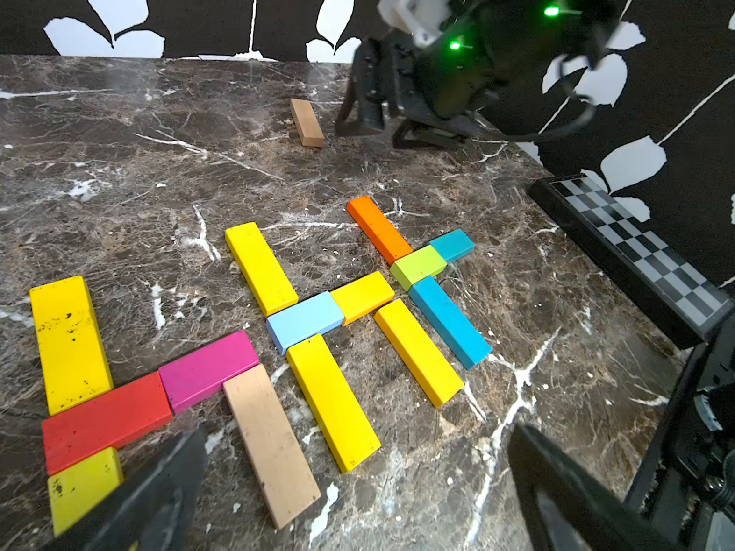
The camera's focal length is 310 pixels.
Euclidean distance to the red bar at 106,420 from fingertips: 177 millimeters.
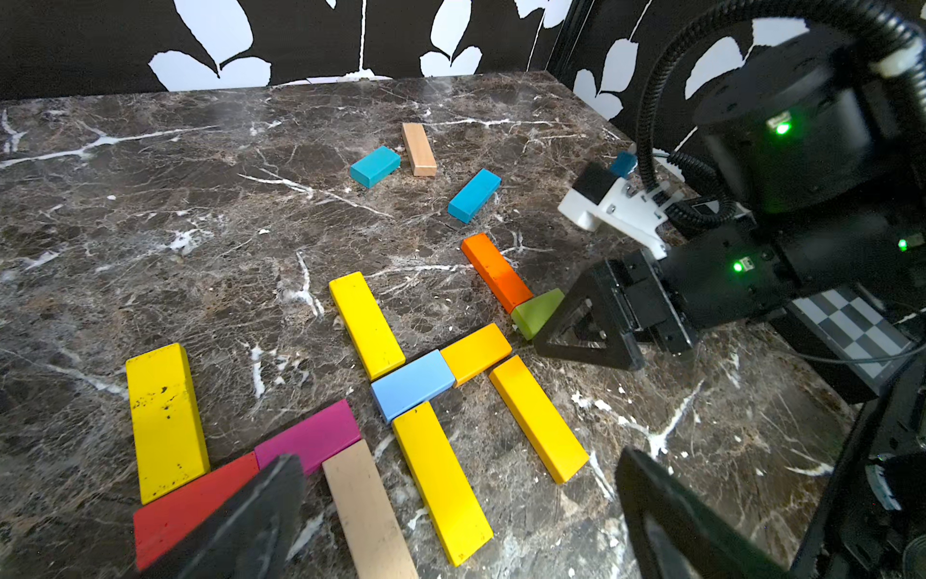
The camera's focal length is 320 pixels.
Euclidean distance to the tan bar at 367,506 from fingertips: 144 millimeters.
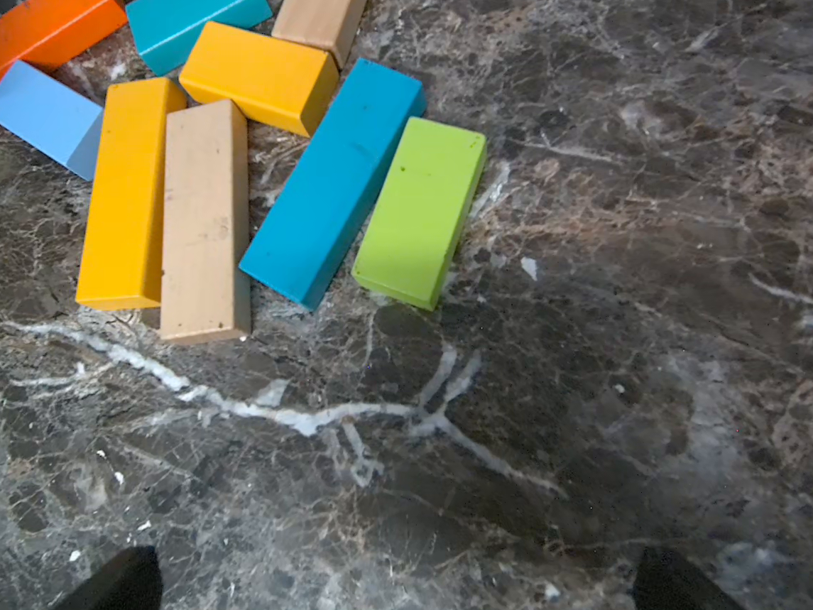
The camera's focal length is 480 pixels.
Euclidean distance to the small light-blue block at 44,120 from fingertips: 228 millimeters.
